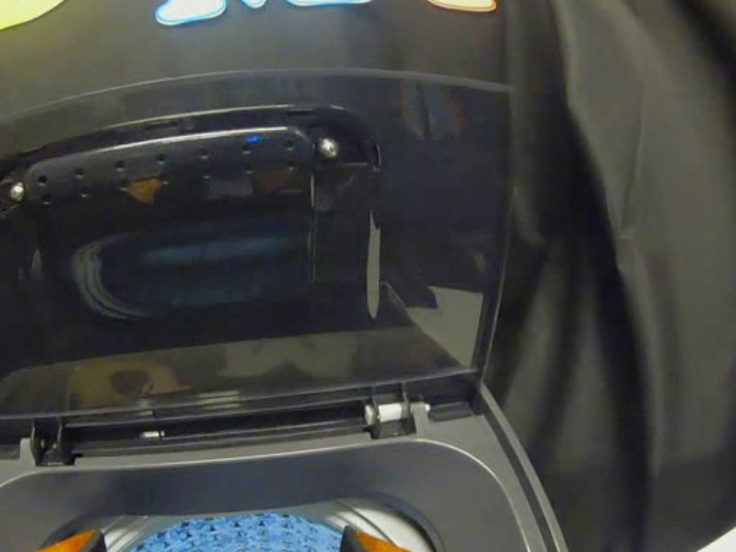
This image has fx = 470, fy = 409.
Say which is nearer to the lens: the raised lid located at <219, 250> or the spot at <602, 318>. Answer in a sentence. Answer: Between the raised lid located at <219, 250> and the spot at <602, 318>, the one that comes first in depth is the raised lid located at <219, 250>.
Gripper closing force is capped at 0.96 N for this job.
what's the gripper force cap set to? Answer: The gripper closing force is capped at 0.96 N.
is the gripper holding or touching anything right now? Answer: No, the orange-tipped fingers at the bottom edge don't appear to be holding anything.
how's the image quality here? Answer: The image is a bit soft and grainy, with reflections on the glossy dark surface.
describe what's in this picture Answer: A dark, glossy see-through lid stands open on a grey appliance with a round opening showing blue textured material, with black fabric behind it and parts of colourful letters at the top.
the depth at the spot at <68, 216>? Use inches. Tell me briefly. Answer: The spot at <68, 216> lies at roughly 7.8in from the camera.
